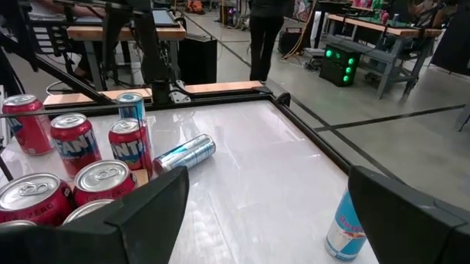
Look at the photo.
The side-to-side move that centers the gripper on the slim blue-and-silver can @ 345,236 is 13.4 cm right.
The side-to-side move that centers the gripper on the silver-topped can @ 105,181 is 16.4 cm left.
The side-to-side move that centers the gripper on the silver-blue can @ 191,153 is 12.5 cm left.
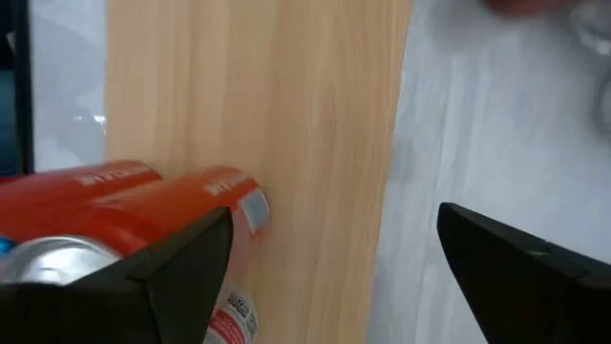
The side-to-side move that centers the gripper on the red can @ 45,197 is 10.8 cm left.
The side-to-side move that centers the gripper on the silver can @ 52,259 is 7.9 cm left.
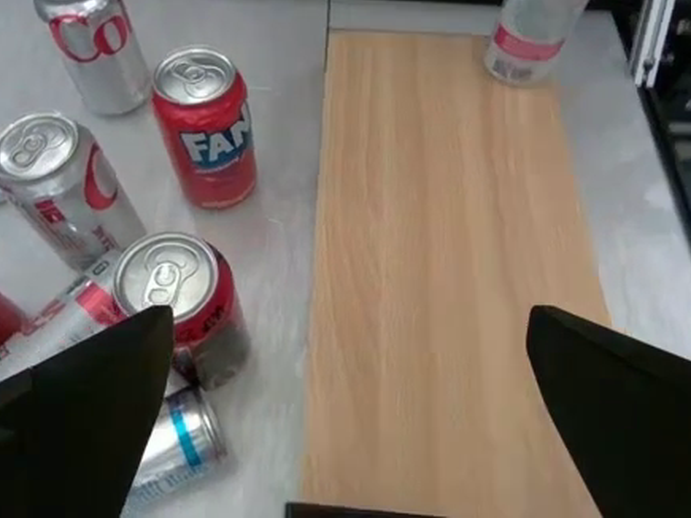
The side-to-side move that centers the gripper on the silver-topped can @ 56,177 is 15.3 cm left.
